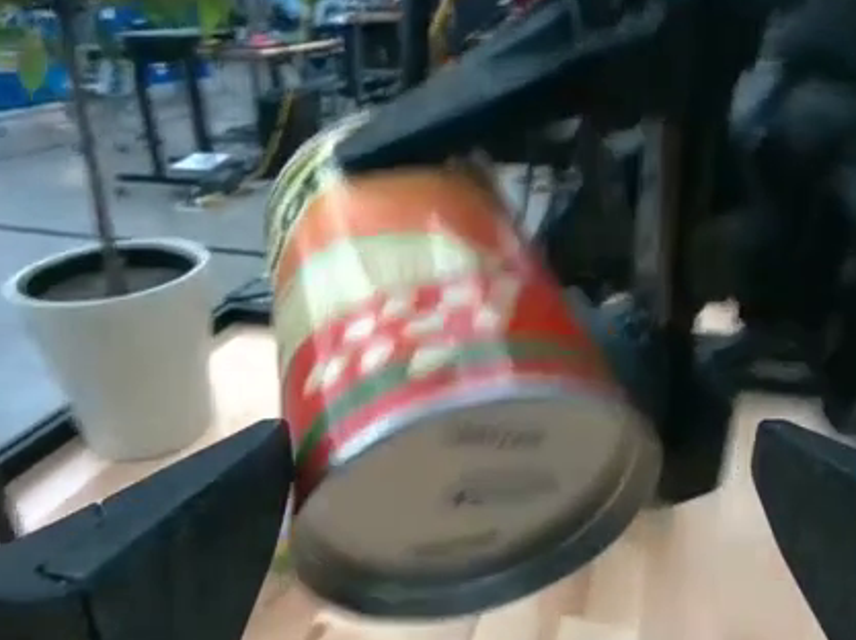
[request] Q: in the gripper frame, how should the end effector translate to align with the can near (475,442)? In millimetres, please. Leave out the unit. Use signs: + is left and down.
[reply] (9, -4)
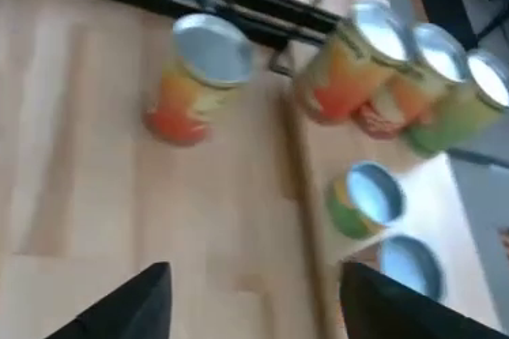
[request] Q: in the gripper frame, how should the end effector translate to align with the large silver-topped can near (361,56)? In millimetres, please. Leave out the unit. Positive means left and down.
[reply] (-104, -47)
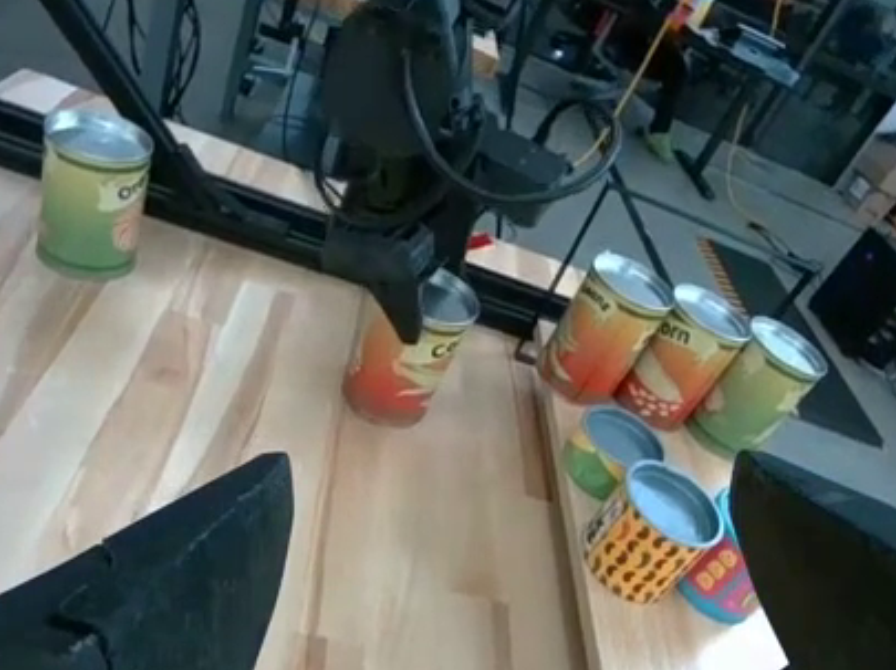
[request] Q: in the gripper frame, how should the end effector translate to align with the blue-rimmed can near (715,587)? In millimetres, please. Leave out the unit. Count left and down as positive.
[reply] (-142, 219)
